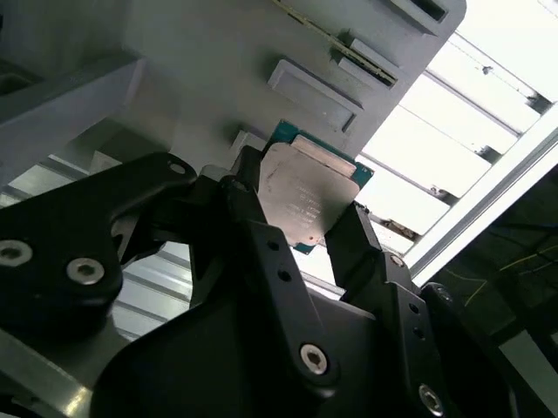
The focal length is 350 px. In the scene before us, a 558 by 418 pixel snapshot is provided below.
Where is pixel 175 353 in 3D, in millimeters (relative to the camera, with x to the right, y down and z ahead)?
(-18, 26, 61)

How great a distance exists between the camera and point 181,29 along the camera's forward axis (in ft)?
0.627

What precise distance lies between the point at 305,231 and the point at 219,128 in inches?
3.97

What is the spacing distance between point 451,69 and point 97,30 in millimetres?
207

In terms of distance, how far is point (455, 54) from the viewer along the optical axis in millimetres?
201

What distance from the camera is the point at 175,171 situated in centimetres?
10.7

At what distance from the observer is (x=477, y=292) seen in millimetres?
1374

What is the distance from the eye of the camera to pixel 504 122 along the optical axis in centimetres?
22.2

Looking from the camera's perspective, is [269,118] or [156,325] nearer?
[269,118]

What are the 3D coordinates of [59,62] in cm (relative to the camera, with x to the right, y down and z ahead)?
(-12.9, -8.6, 20.3)

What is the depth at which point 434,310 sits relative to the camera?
4.22 inches

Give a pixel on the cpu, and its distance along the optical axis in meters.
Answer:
(306,197), 0.149 meters

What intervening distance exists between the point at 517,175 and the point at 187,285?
0.902ft

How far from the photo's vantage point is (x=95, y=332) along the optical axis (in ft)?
0.207

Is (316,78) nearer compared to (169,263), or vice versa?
(316,78)

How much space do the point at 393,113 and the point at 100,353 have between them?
8.22 inches

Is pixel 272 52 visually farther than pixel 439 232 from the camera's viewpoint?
No

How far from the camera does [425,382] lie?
71 mm
